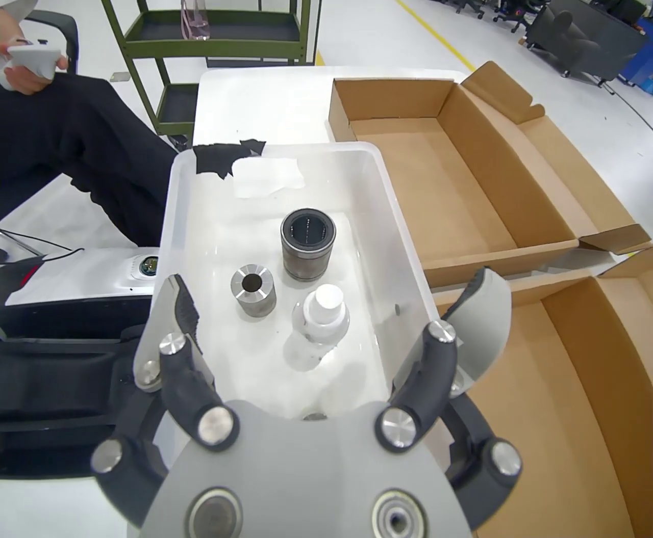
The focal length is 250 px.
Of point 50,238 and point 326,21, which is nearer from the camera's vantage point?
point 50,238

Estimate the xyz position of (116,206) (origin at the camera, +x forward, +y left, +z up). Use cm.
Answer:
(55.5, 47.2, 12.6)

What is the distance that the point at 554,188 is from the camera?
12.65 inches

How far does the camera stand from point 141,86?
0.90 m

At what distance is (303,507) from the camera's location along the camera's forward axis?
4.5 cm

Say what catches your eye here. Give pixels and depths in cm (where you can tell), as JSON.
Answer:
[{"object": "cap", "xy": [323, 316], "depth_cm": 13.4}, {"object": "bearing", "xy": [308, 243]}, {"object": "bush", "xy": [253, 290], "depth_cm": 22.7}]

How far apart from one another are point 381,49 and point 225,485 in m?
2.62

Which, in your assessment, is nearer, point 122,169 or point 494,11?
point 122,169

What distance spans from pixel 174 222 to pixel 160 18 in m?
1.36

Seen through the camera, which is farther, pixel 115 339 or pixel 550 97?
pixel 550 97

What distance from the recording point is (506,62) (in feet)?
6.77

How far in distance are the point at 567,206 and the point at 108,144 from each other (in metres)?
0.73

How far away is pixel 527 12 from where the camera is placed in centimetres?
267.2

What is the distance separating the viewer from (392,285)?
217 millimetres

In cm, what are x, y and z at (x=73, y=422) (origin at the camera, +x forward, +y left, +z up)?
(43.3, 47.6, -31.7)

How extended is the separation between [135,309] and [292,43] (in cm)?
101.2

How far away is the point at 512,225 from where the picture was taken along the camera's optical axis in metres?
0.32

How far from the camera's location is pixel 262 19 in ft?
3.27
